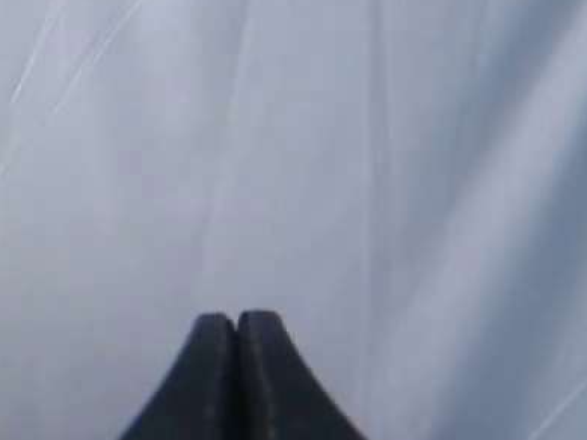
Need the farther of the point at [255, 407] and the point at [166, 140] from the camera.
=> The point at [166, 140].
In three-dimensional space, how far apart are the point at [32, 341] and the point at [533, 354]? In mm, please.
=> Around 554 millimetres.
distance camera the point at [513, 428]
In mm, please.
=> Around 847 millimetres.
What distance separates the point at [467, 127] from the point at [255, 407]? In mm, please.
=> Around 768 millimetres.
distance the point at [513, 428] and the point at [94, 107]
In mm, please.
=> Around 580 millimetres.
Estimate the distance between the camera and the point at [32, 341]. In mm, please.
=> Around 845 millimetres.
How far away from the viewer does the point at [533, 354] sit? In mm, please.
=> Around 839 millimetres.
